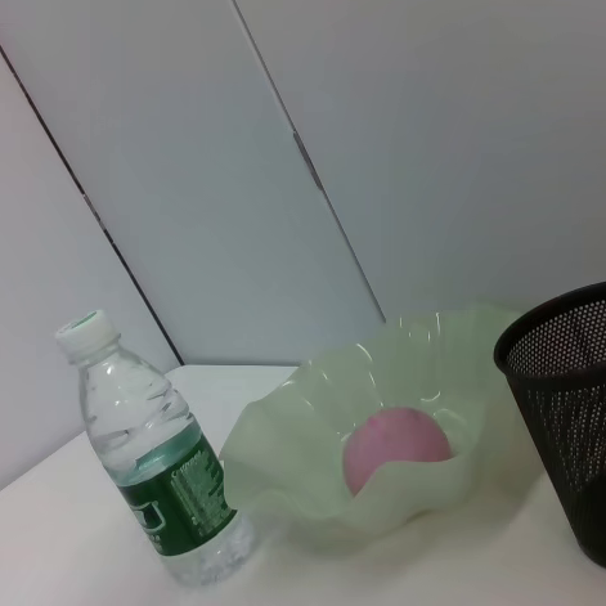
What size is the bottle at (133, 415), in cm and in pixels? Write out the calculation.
Physical size: about 17.9 cm
Edges: (80, 319), (224, 577)
Apparent size = sqrt((224 - 80)^2 + (577 - 319)^2) = 295 px
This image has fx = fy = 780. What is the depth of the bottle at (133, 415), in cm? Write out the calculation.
Depth = focal length * physical size / apparent size = 780 * 17.9 / 295 = 47.3 cm
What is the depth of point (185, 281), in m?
0.832
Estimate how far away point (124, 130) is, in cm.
75.1
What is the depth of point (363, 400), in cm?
56.6
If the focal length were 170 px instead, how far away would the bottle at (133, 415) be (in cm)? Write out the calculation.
Depth = focal length * physical size / apparent size = 170 * 17.9 / 295 = 10.3 cm
